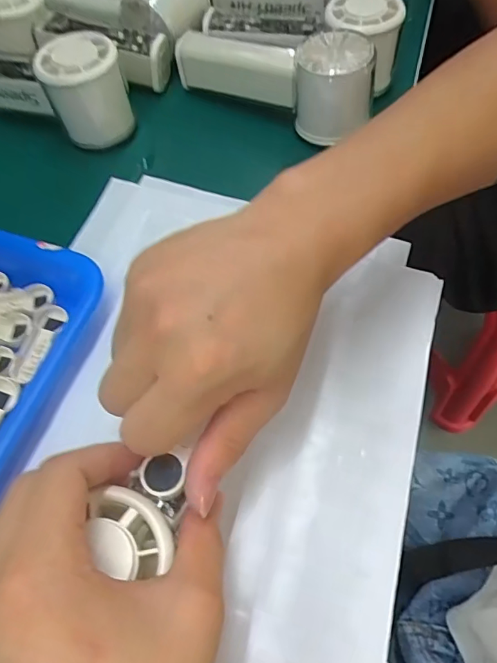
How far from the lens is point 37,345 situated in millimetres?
288

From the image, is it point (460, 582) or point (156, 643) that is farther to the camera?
point (460, 582)

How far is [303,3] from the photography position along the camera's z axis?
0.411 metres

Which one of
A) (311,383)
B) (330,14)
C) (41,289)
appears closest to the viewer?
(311,383)

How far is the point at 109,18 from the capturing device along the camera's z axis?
0.418m

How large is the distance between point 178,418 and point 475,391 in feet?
2.859

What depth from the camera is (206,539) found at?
190mm

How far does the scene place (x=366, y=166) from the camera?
21.8 centimetres

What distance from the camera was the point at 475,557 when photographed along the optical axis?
36.2cm

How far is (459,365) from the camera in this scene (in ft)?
3.049

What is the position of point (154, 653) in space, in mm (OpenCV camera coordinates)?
(-28, 97, 148)

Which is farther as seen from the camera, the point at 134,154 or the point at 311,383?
the point at 134,154

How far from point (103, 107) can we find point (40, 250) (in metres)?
0.132

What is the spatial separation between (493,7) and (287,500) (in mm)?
485

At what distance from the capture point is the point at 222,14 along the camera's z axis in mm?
398

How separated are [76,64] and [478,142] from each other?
10.24 inches

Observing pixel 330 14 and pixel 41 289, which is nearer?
pixel 41 289

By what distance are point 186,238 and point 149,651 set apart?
147 millimetres

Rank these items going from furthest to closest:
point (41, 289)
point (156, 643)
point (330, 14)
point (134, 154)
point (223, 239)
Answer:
1. point (134, 154)
2. point (330, 14)
3. point (41, 289)
4. point (223, 239)
5. point (156, 643)

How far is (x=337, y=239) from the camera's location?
0.207 m

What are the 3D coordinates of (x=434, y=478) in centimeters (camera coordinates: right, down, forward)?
(16.1, 12.8, 42.7)

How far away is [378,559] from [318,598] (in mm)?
33

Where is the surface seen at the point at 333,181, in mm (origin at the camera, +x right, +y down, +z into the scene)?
(37, -66, 217)
